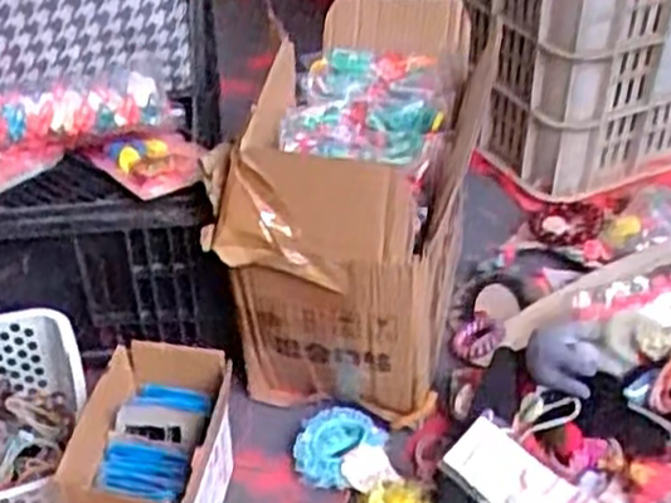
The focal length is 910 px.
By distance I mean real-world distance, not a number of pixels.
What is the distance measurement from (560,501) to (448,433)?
111 mm

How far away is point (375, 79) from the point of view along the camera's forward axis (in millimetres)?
831

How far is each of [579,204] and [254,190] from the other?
479mm

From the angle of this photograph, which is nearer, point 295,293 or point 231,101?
point 295,293

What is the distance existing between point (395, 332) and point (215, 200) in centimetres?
17.4

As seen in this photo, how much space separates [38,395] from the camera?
31.71 inches

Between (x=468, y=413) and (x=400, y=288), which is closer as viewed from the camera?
(x=400, y=288)

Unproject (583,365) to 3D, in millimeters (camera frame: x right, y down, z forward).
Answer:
(200, 92, 747)

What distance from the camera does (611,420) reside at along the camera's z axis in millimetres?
737

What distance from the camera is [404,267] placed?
0.672 meters

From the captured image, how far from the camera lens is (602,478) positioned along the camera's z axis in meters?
0.712

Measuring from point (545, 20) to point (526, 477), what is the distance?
47.1 cm

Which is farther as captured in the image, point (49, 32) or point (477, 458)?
point (49, 32)

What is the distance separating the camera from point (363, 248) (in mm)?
673

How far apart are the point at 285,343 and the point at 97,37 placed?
332mm

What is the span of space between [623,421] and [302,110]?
0.382 metres

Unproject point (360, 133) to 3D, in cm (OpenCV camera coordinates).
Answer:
(2.1, -10.0, 78.0)

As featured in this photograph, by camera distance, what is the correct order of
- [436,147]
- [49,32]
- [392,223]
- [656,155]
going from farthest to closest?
[656,155] → [49,32] → [436,147] → [392,223]

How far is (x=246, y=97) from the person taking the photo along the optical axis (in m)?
1.243

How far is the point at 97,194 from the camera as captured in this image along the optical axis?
771mm

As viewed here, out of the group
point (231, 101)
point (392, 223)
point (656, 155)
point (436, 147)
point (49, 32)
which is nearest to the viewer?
point (392, 223)

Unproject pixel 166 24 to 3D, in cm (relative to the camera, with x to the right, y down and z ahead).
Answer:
(-15.5, -20.8, 83.1)

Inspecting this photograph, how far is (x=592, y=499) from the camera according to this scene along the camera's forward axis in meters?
0.682
